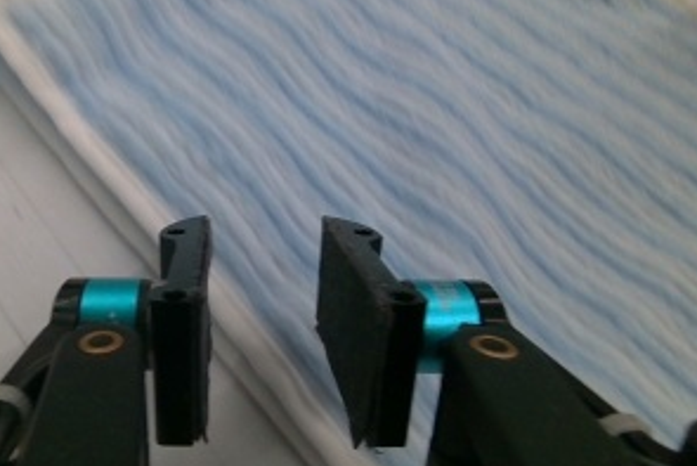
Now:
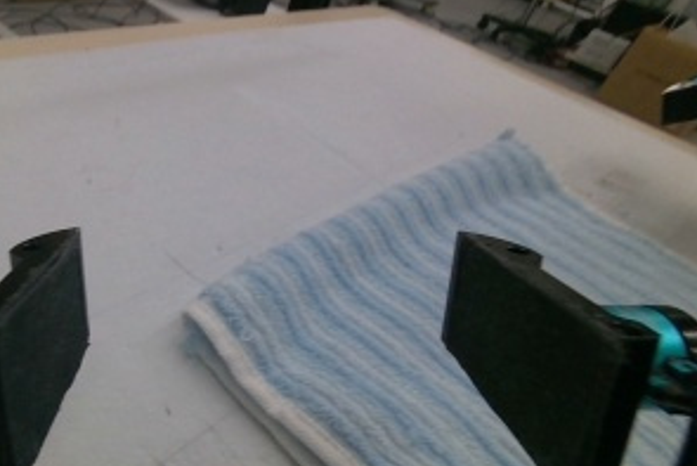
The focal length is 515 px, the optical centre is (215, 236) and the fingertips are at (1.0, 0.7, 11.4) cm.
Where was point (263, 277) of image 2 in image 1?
out of view
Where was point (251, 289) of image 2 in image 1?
[62, 3]
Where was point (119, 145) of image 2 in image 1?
out of view
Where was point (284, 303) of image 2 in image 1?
[107, 24]
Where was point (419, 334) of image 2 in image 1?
[274, 63]
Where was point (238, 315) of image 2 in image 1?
[38, 25]
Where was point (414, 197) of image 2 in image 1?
out of view
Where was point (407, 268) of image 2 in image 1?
out of view
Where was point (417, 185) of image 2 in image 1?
out of view
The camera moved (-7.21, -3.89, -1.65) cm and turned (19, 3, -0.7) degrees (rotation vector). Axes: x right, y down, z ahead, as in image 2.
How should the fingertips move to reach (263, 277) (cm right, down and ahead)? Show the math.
Same point in image 1: out of view, so can't triangulate
Estimated depth ~ 19.9 cm
Right of the camera = (x - centre x) * depth / focal length = (263 - 215) * 19.9 / 515 = 1.9 cm
Down from the camera = (y - centre y) * depth / focal length = (277 - 236) * 19.9 / 515 = 1.6 cm
Offset = (right, down, depth) - fingertips = (1.9, 1.6, 19.9) - (1.0, 0.7, 11.4) = (0.9, 0.9, 8.5) cm
Is that point where the fingertips would close? no
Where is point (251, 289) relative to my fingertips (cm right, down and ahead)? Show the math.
Same point in image 1: (62, 3)
Lens distortion: small
With the camera's turn undone = (62, 3) rotated by (-19, -3, 0.7) degrees = (48, 184)
Disparity in x = 48 - 251 = -203 px
Pixels from centre = 48 - 215 = -167 px
Depth = (focal length * move right - pixels from centre * move ahead) / disparity = (515 * (-7.21) - (-167) * (-1.65)) / (-203) = (-3713.15 - 275.55) / (-203) = -3988.7 / (-203) = 19.6 cm
Right of the camera = (x - centre x) * depth / focal length = (251 - 215) * 19.6 / 515 = 1.4 cm
Down from the camera = (y - centre y) * depth / focal length = (289 - 236) * 19.6 / 515 = 2.0 cm
Offset = (right, down, depth) - fingertips = (1.4, 2.0, 19.6) - (1.0, 0.7, 11.4) = (0.4, 1.3, 8.2) cm
Is that point where the fingertips would close? no
